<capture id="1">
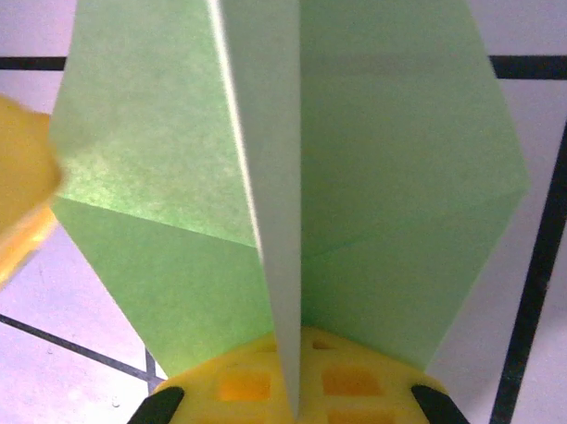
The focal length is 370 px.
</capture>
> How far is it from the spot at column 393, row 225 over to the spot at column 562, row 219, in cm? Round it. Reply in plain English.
3 cm
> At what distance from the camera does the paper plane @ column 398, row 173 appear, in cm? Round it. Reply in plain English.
I'd say 8 cm.
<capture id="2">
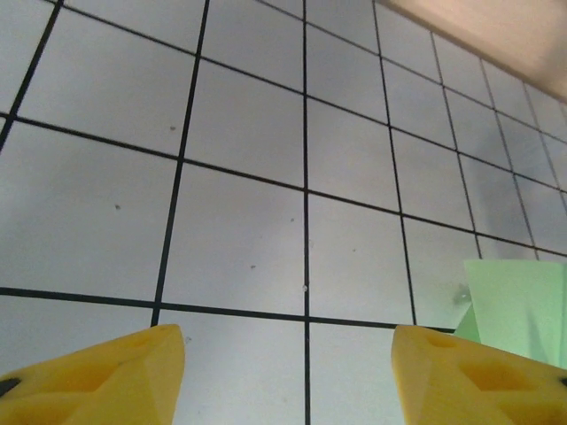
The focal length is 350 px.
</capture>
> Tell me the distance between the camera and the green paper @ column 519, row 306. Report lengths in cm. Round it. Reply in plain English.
Estimated at 26 cm.
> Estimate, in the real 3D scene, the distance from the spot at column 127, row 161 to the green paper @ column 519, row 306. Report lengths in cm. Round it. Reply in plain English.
~30 cm
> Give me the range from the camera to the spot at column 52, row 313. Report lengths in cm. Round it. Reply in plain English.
About 18 cm.
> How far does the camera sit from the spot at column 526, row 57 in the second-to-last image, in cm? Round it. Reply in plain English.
I'd estimate 6 cm.
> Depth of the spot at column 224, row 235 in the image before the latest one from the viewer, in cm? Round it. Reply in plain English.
Looks like 9 cm.
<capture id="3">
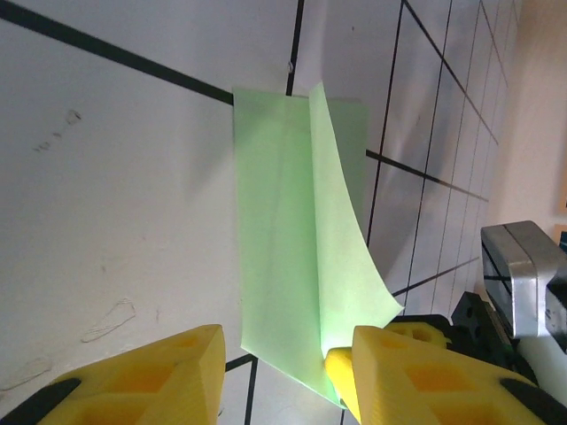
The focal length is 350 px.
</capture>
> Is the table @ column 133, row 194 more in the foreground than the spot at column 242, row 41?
Yes.
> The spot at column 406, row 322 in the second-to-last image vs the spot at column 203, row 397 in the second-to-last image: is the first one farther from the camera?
Yes.
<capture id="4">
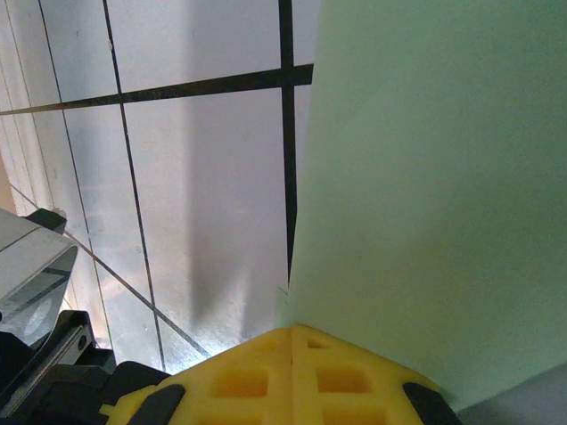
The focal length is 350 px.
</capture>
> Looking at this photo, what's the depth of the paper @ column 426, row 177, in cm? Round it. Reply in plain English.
6 cm, roughly.
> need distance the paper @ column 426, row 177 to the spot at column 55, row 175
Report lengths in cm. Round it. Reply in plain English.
30 cm or so.
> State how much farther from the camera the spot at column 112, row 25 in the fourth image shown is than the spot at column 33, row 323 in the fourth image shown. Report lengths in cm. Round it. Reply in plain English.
by 3 cm
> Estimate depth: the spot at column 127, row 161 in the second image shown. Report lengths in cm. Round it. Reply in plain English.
Approximately 23 cm.
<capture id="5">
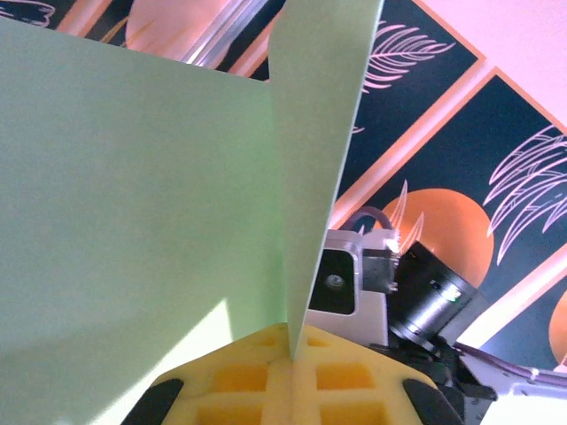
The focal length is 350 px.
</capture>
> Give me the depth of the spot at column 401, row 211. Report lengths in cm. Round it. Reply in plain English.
62 cm, roughly.
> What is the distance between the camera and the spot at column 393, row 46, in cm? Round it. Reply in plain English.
Estimated at 60 cm.
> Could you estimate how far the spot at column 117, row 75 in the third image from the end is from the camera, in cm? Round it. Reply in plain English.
Around 9 cm.
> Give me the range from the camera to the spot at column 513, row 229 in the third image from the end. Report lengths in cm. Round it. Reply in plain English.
That's 17 cm.
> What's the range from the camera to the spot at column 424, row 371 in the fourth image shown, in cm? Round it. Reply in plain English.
I'd estimate 7 cm.
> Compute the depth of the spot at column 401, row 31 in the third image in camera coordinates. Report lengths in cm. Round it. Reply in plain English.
22 cm or so.
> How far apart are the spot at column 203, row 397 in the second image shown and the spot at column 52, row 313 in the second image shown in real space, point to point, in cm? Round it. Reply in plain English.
Somewhere around 9 cm.
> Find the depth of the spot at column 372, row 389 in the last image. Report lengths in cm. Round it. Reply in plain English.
I'd say 6 cm.
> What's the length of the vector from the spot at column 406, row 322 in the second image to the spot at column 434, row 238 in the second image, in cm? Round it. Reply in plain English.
The distance is about 9 cm.
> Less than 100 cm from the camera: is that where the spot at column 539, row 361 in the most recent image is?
Yes.
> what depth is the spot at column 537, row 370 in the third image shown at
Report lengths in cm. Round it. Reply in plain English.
Somewhere near 17 cm.
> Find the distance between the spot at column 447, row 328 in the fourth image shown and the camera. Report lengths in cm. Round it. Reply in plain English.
Depth: 6 cm.
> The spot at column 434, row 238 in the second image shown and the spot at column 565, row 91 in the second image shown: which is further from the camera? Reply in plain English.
The spot at column 565, row 91 in the second image shown is farther.
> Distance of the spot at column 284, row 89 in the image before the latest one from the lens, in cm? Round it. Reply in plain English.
8 cm or so.
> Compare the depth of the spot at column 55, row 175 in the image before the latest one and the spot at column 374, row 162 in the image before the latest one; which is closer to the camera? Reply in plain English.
The closer one is the spot at column 374, row 162 in the image before the latest one.
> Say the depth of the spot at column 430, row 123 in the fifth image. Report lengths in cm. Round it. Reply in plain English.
Roughly 59 cm.
